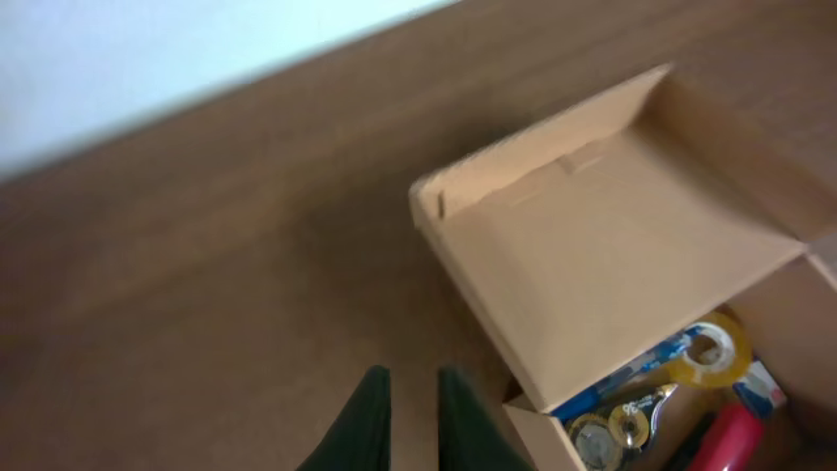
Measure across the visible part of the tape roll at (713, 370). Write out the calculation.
Real span ≈ 5.5 cm
Edges: (694, 386), (735, 322)
Span in pixels = sqrt((735 - 694)^2 + (386 - 322)^2) = 76 px
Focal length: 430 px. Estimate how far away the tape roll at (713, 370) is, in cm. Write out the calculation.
Distance from the camera = focal length * real span / span in pixels = 430 * 5.5 / 76 = 31.1 cm
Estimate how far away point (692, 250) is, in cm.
25.6
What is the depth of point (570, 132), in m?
0.281
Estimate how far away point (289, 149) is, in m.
0.375
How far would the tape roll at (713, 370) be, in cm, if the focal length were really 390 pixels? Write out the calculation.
Distance from the camera = focal length * real span / span in pixels = 390 * 5.5 / 76 = 28.2 cm
